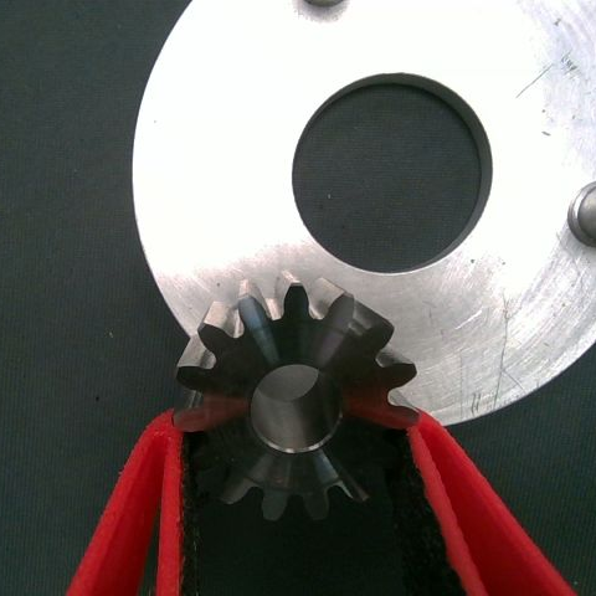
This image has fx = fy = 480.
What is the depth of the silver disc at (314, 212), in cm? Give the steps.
True size ≈ 11.7 cm
Edges: (135, 212), (566, 212)
Size in pixels = 566 - 135 = 431 px
Distance from the camera = focal length × true size / size in pixels = 480 × 11.7 / 431 = 13.0 cm
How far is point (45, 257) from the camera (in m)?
0.144
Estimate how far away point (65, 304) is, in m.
0.145
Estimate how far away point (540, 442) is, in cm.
13.8
